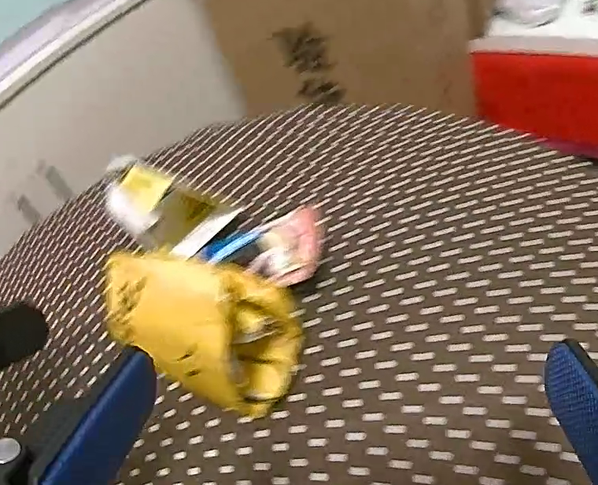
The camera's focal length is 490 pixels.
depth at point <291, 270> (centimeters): 24.8
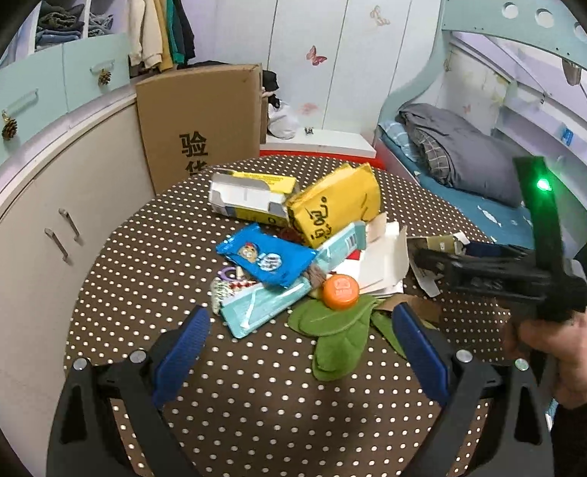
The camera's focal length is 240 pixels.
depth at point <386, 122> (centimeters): 137.1
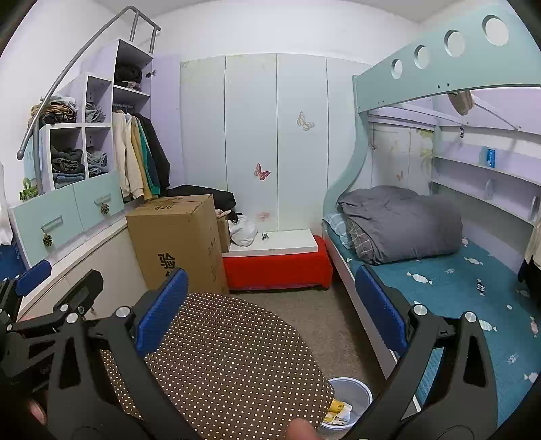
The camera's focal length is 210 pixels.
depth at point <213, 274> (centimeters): 112.0
